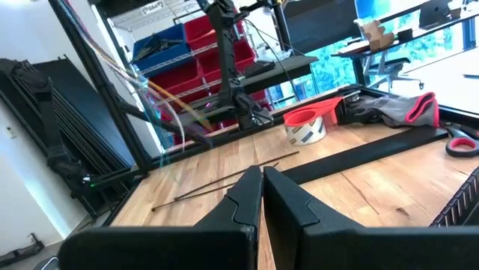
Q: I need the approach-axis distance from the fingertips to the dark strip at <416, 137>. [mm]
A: About 306 millimeters
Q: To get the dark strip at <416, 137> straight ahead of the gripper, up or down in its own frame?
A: Down
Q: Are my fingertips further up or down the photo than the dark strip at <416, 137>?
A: Down
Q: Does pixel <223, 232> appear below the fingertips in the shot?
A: Yes
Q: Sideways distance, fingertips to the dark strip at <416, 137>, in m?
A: Right by 0.304 meters
